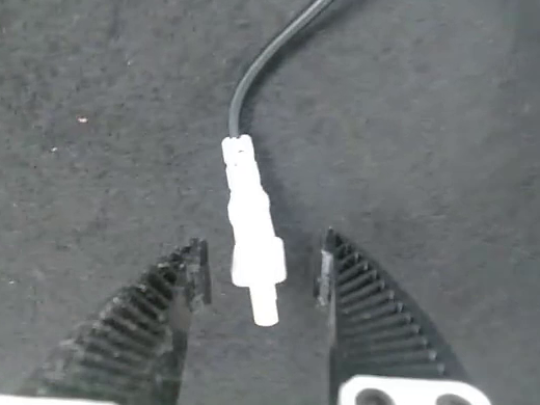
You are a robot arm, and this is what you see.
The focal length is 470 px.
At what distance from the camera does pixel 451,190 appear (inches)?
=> about 5.7 inches
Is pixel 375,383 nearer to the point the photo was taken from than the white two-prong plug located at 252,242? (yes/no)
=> yes
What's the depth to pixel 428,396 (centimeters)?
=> about 7.8 centimeters
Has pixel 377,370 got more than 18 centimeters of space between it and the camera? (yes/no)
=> no
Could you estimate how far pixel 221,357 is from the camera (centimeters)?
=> about 17.0 centimeters
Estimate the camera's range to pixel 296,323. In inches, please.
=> about 6.5 inches
